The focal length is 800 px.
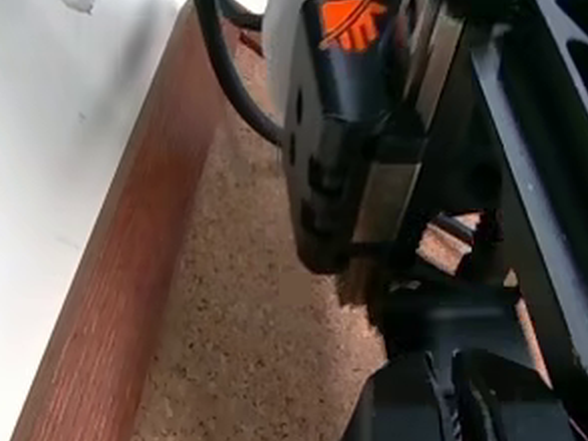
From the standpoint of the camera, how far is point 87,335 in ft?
0.516

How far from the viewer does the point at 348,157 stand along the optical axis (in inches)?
4.45

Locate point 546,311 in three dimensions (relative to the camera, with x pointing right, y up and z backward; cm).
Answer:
(2.6, -0.9, -7.8)

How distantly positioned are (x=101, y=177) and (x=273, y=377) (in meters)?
0.063

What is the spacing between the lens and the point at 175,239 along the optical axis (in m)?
0.190

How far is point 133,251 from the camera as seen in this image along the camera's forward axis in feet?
0.589

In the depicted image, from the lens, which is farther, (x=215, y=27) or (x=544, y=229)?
(x=215, y=27)

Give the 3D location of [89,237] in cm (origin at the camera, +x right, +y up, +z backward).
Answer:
(-4.4, -0.4, -17.7)

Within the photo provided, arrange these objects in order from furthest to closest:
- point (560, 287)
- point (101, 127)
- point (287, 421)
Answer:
1. point (101, 127)
2. point (287, 421)
3. point (560, 287)

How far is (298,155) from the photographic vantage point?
0.127 m

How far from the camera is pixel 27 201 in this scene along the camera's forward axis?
176mm

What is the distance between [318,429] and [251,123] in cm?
9.5

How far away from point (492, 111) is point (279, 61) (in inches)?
2.71

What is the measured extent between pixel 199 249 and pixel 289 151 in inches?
2.62

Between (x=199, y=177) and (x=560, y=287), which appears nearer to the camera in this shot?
(x=560, y=287)

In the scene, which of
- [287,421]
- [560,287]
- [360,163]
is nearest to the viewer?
[560,287]

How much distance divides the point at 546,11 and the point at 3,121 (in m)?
0.133

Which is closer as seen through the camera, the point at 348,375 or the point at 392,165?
the point at 392,165

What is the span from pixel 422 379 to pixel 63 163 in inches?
5.35

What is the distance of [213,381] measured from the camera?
170 mm

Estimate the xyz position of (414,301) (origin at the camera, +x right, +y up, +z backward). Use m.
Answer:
(0.020, -0.014, -0.132)

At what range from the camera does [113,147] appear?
0.204 meters

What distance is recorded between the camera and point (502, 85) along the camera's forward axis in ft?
0.325
